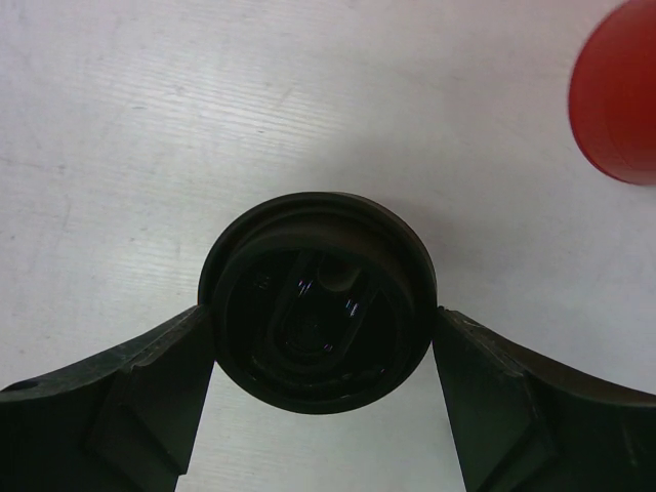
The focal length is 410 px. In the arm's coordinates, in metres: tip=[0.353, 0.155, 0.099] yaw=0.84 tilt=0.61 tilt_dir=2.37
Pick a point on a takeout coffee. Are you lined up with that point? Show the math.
Takeout coffee: pixel (309, 257)
Going straight down, the gripper lands at: (317, 295)
Gap right in the image ≈ -0.003 m
Gap up in the image ≈ 0.017 m
Image right, in the arm's axes = (cos(yaw), sin(yaw)) = (cos(0.84), sin(0.84)) = (0.667, 0.745)
Image up, in the arm's axes = (-sin(yaw), cos(yaw)) = (-0.745, 0.667)
Move = gap right · image right + gap up · image up = -0.003 · (0.667, 0.745) + 0.017 · (-0.745, 0.667) = (-0.015, 0.009) m
New position = tip + move = (0.353, 0.155) + (-0.015, 0.009) = (0.338, 0.164) m
Length of the move = √((-0.015)² + 0.009²) = 0.017 m
Lined up (within 0.02 m)? 0.017 < 0.02, so yes
